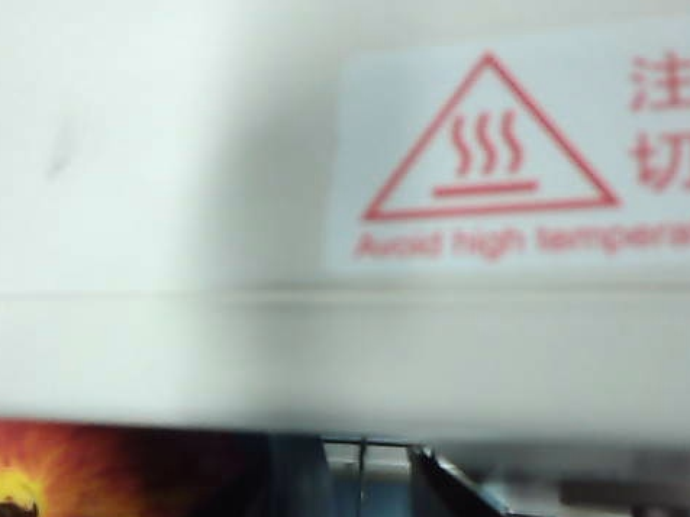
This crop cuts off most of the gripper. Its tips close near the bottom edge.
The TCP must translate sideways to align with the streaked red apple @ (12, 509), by 6.8 cm left.
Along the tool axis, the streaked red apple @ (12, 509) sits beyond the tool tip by 0.6 cm.
